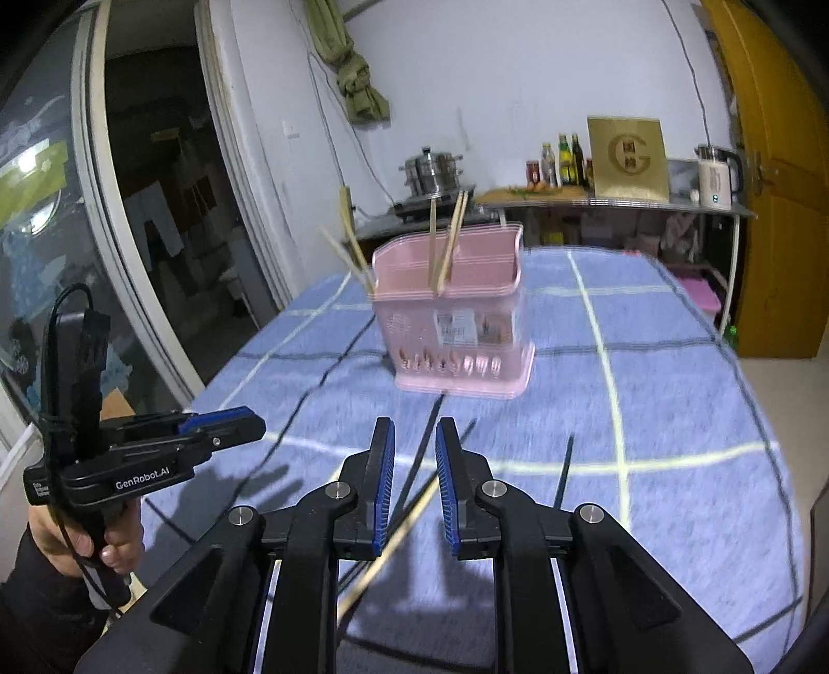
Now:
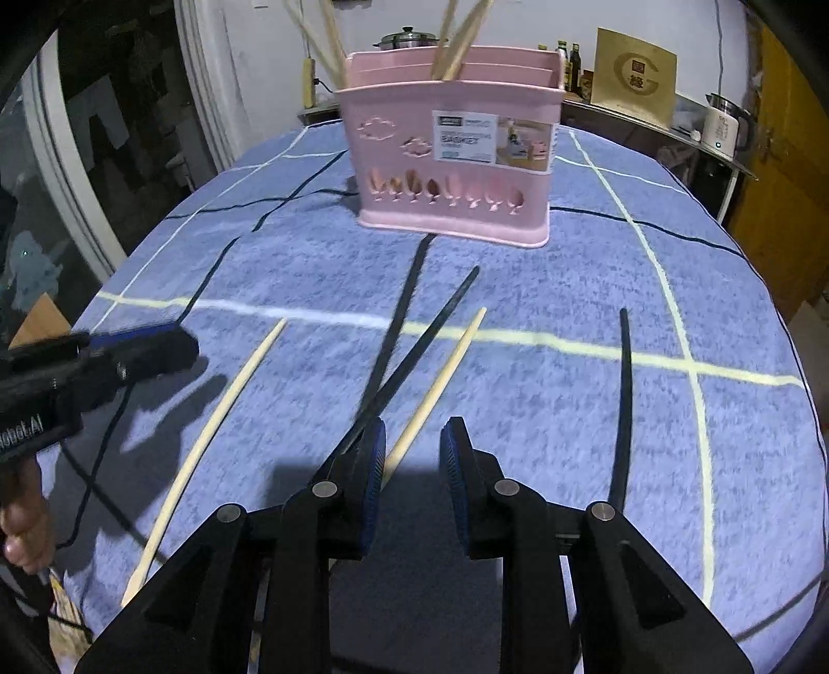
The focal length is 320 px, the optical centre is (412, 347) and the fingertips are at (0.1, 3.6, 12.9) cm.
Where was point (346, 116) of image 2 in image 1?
[377, 313]
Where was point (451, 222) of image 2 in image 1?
[457, 382]
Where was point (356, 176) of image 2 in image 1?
[389, 352]
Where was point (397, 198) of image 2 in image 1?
[419, 368]
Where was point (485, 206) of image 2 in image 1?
[477, 372]
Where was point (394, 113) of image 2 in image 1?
[408, 312]
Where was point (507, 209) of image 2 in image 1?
[491, 374]
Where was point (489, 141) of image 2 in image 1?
[472, 330]
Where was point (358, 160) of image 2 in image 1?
[389, 343]
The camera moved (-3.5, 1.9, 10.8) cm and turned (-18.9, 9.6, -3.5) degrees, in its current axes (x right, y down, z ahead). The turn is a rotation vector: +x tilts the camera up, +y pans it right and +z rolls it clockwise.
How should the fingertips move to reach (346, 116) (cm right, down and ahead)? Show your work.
In image 1: (377, 313)
Lens distortion: too large to triangulate
Depth by eye ~ 16.8 cm
Right of the camera ~ -4.4 cm
Down from the camera ~ -15.3 cm
From the fingertips = (right, down, depth) - fingertips = (-4.4, -15.3, 16.8) - (0.1, 3.6, 12.9) = (-4.5, -18.9, 3.9) cm
Between the fingers? no
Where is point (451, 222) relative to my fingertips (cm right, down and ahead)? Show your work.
In image 1: (457, 382)
Lens distortion: too large to triangulate
Depth by eye ~ 20.9 cm
Right of the camera ~ 2.7 cm
Down from the camera ~ -8.7 cm
From the fingertips = (right, down, depth) - fingertips = (2.7, -8.7, 20.9) - (0.1, 3.6, 12.9) = (2.6, -12.3, 8.0) cm
Between the fingers? no
